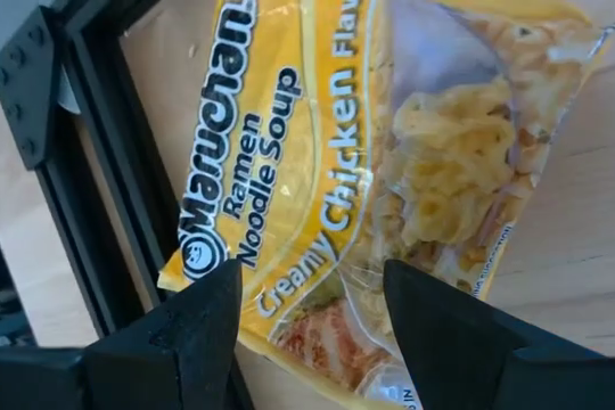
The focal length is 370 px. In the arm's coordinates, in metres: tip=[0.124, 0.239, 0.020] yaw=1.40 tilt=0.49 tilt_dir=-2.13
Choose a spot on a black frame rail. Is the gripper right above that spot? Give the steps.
Black frame rail: pixel (95, 195)
Spot straight below the gripper: (312, 273)
Gap right in the picture ≈ -0.131 m
Gap up in the picture ≈ 0.012 m
Picture right, in the arm's axes = (cos(yaw), sin(yaw)) = (cos(1.40), sin(1.40)) = (0.170, 0.985)
Picture up, in the arm's axes = (-sin(yaw), cos(yaw)) = (-0.985, 0.170)
Move = gap right · picture right + gap up · picture up = -0.131 · (0.170, 0.985) + 0.012 · (-0.985, 0.170) = (-0.034, -0.127) m
New position = tip + move = (0.124, 0.239) + (-0.034, -0.127) = (0.090, 0.112) m
Distance to move = √((-0.034)² + (-0.127)²) = 0.131 m
Lined up (within 0.02 m)? 0.131 ≥ 0.02, so no
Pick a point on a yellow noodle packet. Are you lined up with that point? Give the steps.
Yellow noodle packet: pixel (367, 195)
Spot straight below the gripper: (312, 273)
Gap right in the picture ≈ 0.016 m
Gap up in the picture ≈ 0.024 m
Picture right, in the arm's axes = (cos(yaw), sin(yaw)) = (cos(1.40), sin(1.40)) = (0.170, 0.985)
Picture up, in the arm's axes = (-sin(yaw), cos(yaw)) = (-0.985, 0.170)
Move = gap right · picture right + gap up · picture up = 0.016 · (0.170, 0.985) + 0.024 · (-0.985, 0.170) = (-0.021, 0.020) m
New position = tip + move = (0.124, 0.239) + (-0.021, 0.020) = (0.103, 0.259) m
Distance to move = √((-0.021)² + 0.020²) = 0.029 m
Lined up (within 0.02 m)? 0.029 ≥ 0.02, so no
